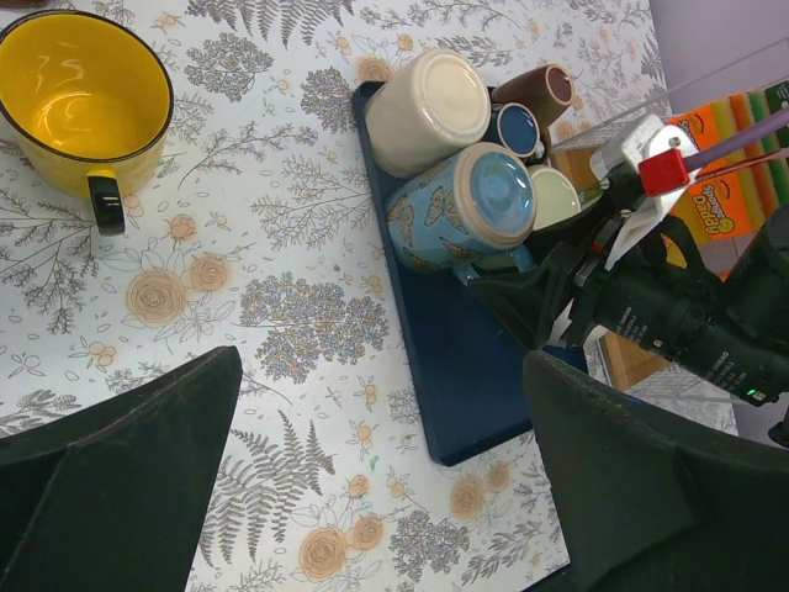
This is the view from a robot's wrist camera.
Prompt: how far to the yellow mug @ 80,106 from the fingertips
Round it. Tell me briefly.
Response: The Euclidean distance from the gripper fingertips to the yellow mug @ 80,106 is 12 inches.

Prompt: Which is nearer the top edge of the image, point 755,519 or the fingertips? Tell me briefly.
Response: The fingertips are nearer the top of the image than point 755,519.

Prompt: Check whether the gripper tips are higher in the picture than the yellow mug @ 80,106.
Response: No.

